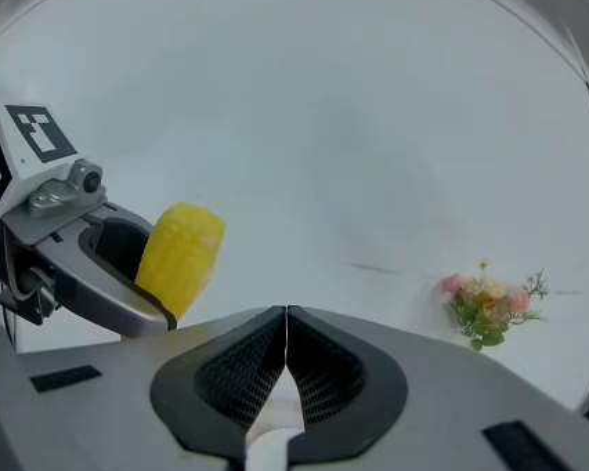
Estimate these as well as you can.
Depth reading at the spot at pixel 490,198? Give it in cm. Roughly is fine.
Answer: 36 centimeters.
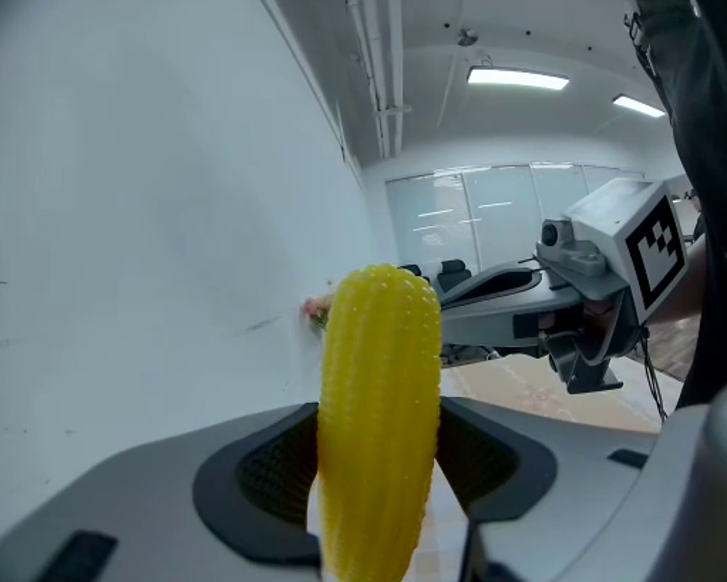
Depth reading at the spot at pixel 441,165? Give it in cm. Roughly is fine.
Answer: 238 centimeters.
